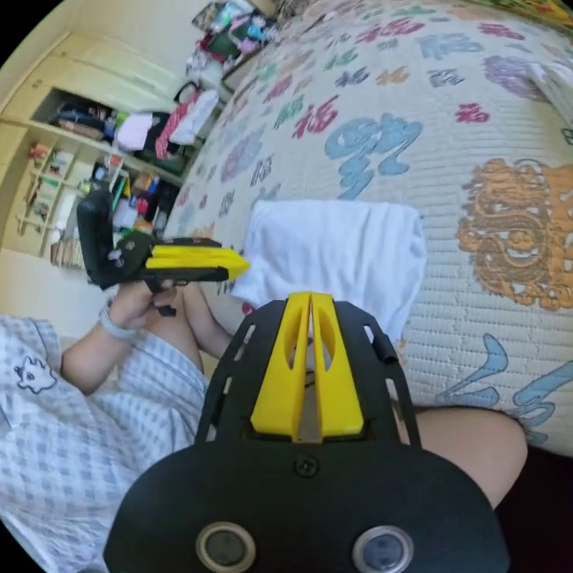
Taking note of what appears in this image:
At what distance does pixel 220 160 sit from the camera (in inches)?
27.44

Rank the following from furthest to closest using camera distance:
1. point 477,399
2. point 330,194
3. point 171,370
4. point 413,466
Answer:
point 171,370
point 330,194
point 477,399
point 413,466

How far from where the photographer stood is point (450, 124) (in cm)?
19.7

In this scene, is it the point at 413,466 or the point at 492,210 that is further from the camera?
the point at 492,210

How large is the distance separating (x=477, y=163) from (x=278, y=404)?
1.039 ft

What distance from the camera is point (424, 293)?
197 mm

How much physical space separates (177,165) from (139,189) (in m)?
0.533

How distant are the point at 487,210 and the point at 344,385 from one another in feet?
0.807

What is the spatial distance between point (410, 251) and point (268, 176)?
0.357 meters

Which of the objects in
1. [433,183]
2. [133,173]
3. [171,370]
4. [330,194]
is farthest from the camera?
[133,173]

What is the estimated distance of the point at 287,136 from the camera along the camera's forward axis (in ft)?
1.449

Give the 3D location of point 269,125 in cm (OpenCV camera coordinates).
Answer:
(-5.9, -45.4, 52.1)

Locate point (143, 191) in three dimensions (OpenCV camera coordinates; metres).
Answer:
(-1.701, -1.120, 2.147)

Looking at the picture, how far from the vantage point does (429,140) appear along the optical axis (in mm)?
219

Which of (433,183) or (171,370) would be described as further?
(171,370)

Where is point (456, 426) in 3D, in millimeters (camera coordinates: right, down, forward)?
(169, 142, 146)

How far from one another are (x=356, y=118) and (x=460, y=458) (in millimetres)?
515

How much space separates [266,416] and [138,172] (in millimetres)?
2992

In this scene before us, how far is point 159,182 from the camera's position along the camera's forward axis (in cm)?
218.6

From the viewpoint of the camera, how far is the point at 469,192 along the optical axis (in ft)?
0.580

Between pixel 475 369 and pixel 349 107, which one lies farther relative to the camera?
pixel 349 107

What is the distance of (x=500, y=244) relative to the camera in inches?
5.84

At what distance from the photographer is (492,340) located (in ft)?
0.451
